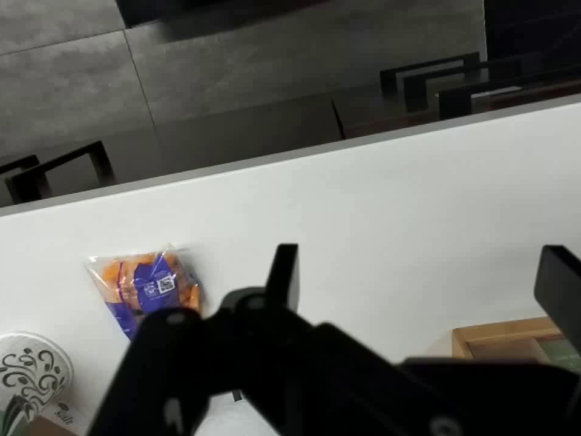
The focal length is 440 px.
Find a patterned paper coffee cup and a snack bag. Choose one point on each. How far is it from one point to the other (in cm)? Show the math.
Patterned paper coffee cup: pixel (19, 374), depth ≈ 41.0 cm
Snack bag: pixel (146, 282), depth ≈ 39.7 cm
Difference in the image plane ≈ 15.0 cm
Depth difference = 41.0 - 39.7 = 1.3 cm
Straight-line distance = √(difference in the image plane² + depth difference²) = √(15.0² + 1.3²) = 15.1 cm
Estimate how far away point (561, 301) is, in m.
0.14
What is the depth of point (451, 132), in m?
0.39
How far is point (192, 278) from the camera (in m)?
0.42
